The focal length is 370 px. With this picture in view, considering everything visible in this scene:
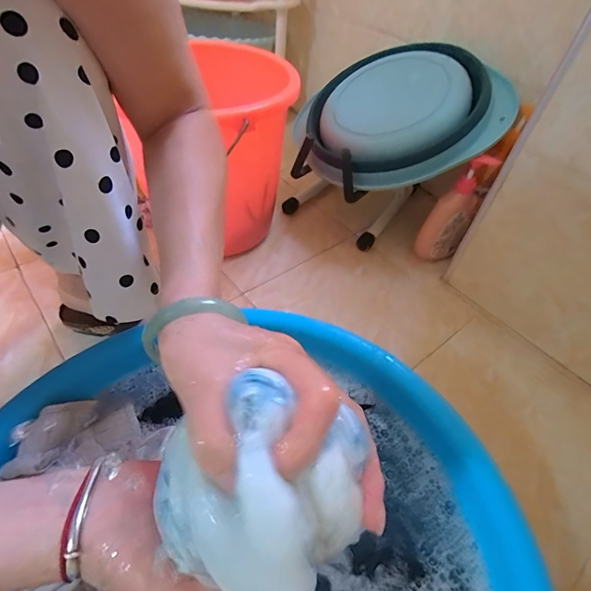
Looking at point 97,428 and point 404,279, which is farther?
point 404,279

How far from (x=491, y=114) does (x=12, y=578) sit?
0.801 m

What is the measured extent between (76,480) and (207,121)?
0.281 m

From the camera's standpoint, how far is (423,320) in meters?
0.671

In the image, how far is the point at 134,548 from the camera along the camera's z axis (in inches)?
7.37

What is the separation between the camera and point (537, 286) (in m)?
0.622

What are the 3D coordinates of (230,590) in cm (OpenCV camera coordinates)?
(-2.9, 13.1, 16.4)

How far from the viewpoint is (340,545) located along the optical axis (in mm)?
181

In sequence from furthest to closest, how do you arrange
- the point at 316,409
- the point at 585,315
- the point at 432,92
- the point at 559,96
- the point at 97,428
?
the point at 432,92 → the point at 585,315 → the point at 559,96 → the point at 97,428 → the point at 316,409

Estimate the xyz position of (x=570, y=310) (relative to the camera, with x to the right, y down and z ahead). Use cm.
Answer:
(44.6, 2.4, 59.6)

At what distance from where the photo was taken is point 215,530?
164 mm

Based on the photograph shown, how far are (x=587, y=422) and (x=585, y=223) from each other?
1.013 ft

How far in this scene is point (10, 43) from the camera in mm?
205

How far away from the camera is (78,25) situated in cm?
22.6

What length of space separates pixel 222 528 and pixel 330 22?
44.18 inches

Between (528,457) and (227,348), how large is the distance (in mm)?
534

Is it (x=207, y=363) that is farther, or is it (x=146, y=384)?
(x=146, y=384)

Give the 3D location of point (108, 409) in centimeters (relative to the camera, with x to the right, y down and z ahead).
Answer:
(-19.9, 12.2, 39.2)

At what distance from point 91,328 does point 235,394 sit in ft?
1.606

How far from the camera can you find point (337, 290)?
70.5 centimetres

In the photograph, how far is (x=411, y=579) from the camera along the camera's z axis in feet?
1.034

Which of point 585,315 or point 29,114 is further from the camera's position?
point 585,315

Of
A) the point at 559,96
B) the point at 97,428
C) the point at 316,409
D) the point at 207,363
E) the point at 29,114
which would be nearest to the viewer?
the point at 316,409
